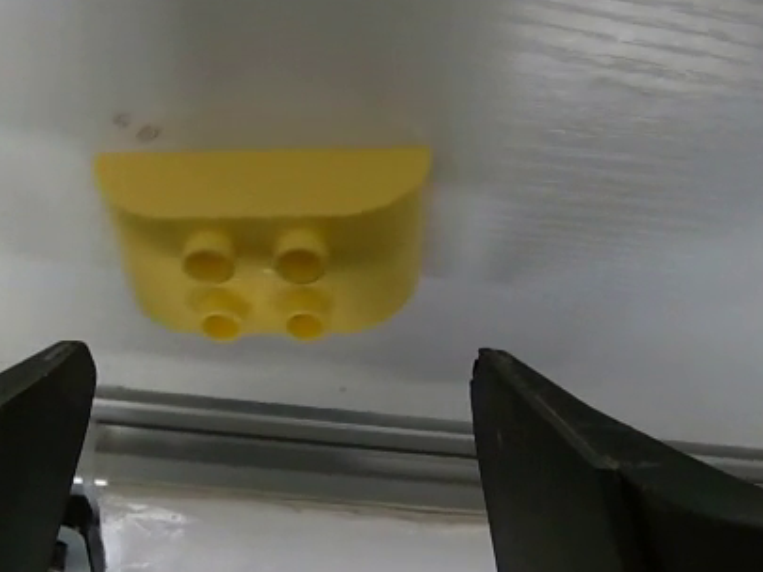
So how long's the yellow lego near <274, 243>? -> around 2.2 inches
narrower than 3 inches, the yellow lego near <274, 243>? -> yes
